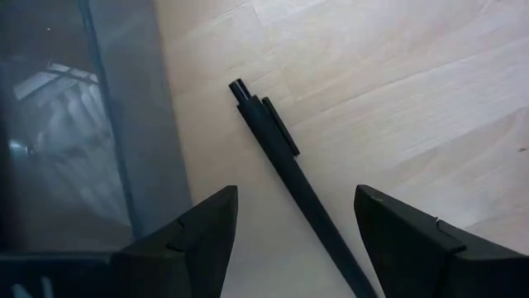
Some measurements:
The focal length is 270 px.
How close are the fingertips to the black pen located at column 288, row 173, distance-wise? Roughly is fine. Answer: 25 millimeters.
